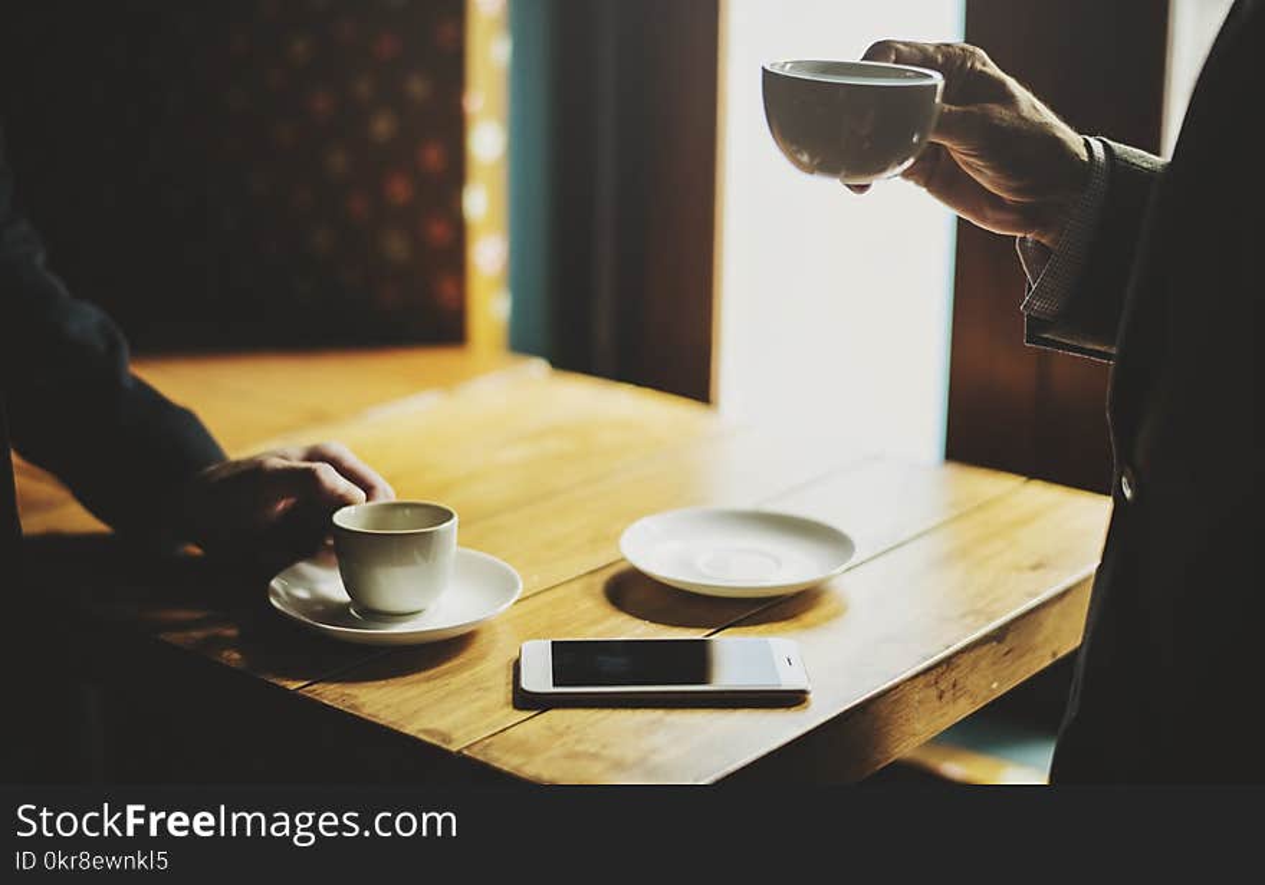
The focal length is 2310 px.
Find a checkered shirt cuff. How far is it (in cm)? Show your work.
Position in the image: (1070, 246)
Edges: (1032, 315), (1106, 150)
Size in the image = √((1106 - 1032)² + (315 - 150)²) = 181 px
Real size ≈ 10.1 cm
Distance from the camera = focal length · real size / size in the image = 2310 · 10.1 / 181 = 128.9 cm
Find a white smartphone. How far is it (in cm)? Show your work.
Position in the image: (663, 670)
Edges: (519, 670), (807, 673)
Size in the image = √((807 - 519)² + (673 - 670)²) = 288 px
Real size ≈ 14.7 cm
Distance from the camera = focal length · real size / size in the image = 2310 · 14.7 / 288 = 117.9 cm
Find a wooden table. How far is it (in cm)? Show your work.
Position in the image: (562, 530)
Edges: (36, 556), (1080, 599)
Size in the image = √((1080 - 36)² + (599 - 556)²) = 1045 px
Real size ≈ 59.8 cm
Distance from the camera = focal length · real size / size in the image = 2310 · 59.8 / 1045 = 132.2 cm
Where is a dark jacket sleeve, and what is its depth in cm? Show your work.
Position in the image: (1106, 260)
Edges: (1071, 352), (1143, 151)
Size in the image = √((1143 - 1071)² + (352 - 151)²) = 214 px
Real size ≈ 11.9 cm
Distance from the camera = focal length · real size / size in the image = 2310 · 11.9 / 214 = 128.5 cm
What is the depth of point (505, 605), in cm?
124.2
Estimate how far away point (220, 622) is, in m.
1.261
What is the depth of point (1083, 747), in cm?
114.5
